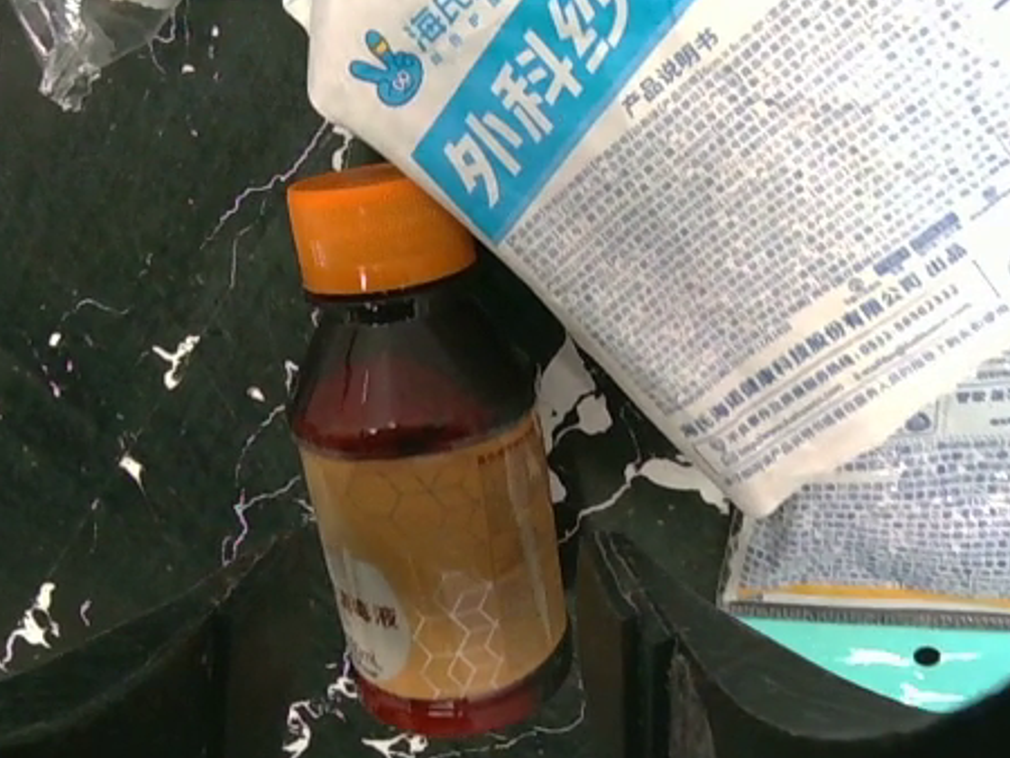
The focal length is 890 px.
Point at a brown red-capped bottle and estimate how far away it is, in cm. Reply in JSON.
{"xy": [414, 420], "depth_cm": 13.6}
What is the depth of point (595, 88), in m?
0.112
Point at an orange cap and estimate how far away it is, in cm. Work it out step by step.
Position in the image: (369, 234)
Edges: (368, 167), (393, 288)
Apparent span = √((393 - 368)² + (288 - 167)²) = 124 px
True span ≈ 1.8 cm
Depth = focal length · true span / apparent span = 890 · 1.8 / 124 = 12.9 cm
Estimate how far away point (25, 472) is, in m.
0.221
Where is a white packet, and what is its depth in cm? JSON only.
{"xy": [784, 162], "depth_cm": 11.4}
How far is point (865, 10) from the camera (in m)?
0.104
